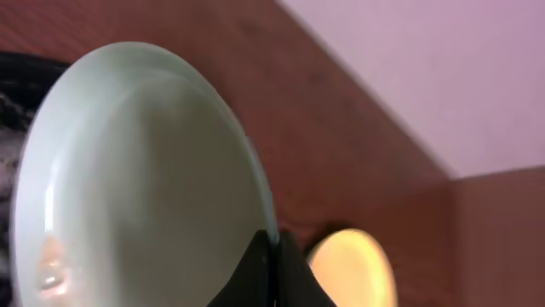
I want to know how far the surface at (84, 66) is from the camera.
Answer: That's 5.5 inches.
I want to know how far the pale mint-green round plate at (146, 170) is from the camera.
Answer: That's 5.8 inches.
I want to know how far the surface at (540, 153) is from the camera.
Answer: That's 23.7 inches.
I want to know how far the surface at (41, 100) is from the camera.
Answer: That's 8.6 inches.
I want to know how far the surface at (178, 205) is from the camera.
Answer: That's 5.5 inches.
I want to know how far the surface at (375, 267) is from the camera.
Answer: That's 16.2 inches.
